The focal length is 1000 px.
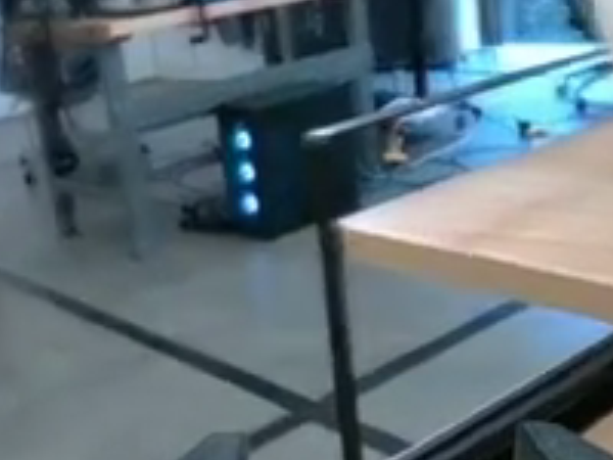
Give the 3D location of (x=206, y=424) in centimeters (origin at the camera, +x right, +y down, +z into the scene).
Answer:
(-24.1, 46.8, 235.5)

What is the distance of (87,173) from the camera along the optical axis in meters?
3.93

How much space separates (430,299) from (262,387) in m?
0.65

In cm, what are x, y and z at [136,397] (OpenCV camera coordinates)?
(-43.9, 43.1, 252.6)

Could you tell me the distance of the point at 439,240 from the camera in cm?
32.4

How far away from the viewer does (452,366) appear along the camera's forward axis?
2.45 meters

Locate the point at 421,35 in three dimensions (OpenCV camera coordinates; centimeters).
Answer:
(57.7, -97.8, 512.9)

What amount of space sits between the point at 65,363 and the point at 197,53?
57.98 inches

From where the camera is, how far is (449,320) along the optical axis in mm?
2736

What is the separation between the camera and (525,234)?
32.1 centimetres

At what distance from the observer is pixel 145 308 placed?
10.288 feet

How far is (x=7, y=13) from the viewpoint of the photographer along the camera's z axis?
3626 mm

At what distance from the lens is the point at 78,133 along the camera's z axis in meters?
3.82

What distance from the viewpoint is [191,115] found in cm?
358.6

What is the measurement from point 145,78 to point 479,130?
163.2 cm
